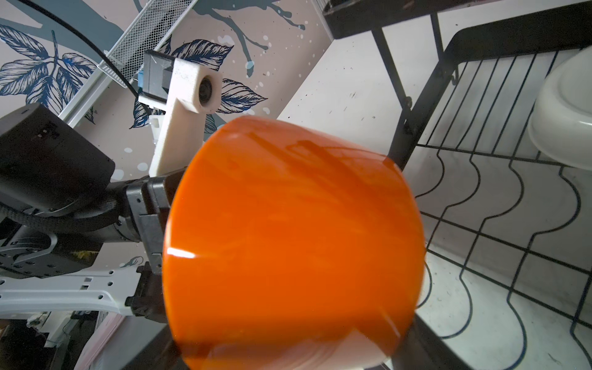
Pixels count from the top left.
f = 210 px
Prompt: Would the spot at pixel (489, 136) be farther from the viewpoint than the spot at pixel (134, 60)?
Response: No

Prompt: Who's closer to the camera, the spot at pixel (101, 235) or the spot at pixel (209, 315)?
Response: The spot at pixel (209, 315) is closer to the camera.

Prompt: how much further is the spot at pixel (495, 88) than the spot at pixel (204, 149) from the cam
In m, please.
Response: 0.205 m behind.

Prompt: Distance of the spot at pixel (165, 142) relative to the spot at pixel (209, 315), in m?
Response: About 0.135 m.

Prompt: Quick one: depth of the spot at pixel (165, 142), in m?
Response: That's 0.153 m.

